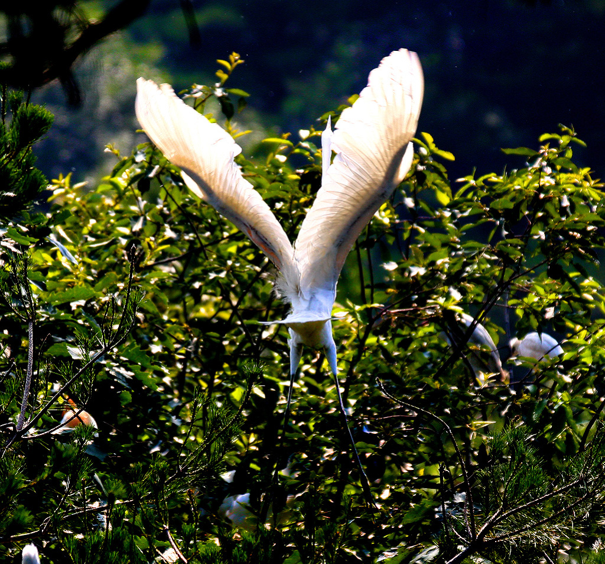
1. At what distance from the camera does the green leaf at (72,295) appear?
Around 156.9cm
